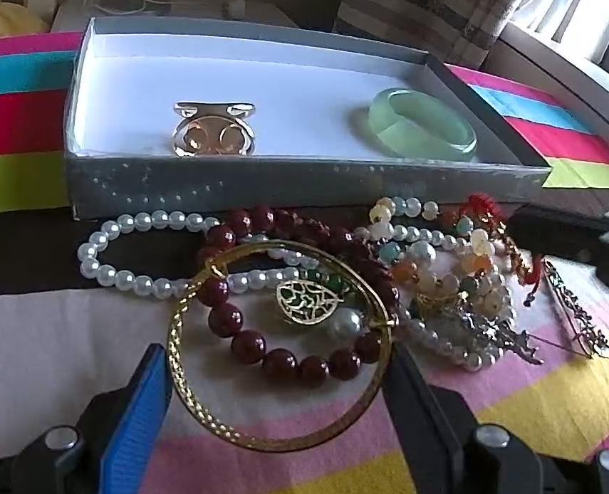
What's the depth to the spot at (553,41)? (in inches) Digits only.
28.5
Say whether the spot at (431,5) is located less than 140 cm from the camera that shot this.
Yes.
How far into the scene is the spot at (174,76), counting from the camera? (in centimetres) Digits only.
27.2
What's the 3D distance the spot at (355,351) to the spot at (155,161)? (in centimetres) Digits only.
10.4
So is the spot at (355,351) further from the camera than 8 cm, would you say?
Yes.
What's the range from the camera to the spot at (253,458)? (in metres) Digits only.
0.126
